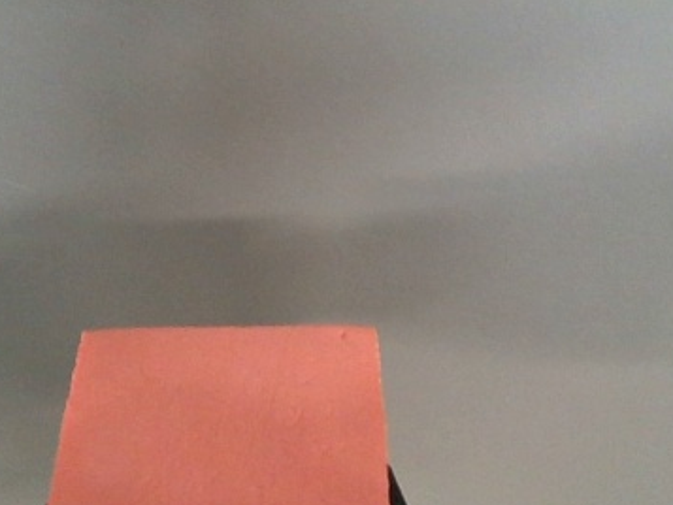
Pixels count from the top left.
pixel column 553, row 430 minus pixel column 310, row 439 depth:
6 in
depth of pixel column 538, row 17:
8 in
nearest pick (pixel column 449, row 372, pixel column 146, row 375):
Pixel column 146, row 375
pixel column 225, row 490 range from camera:
5 in
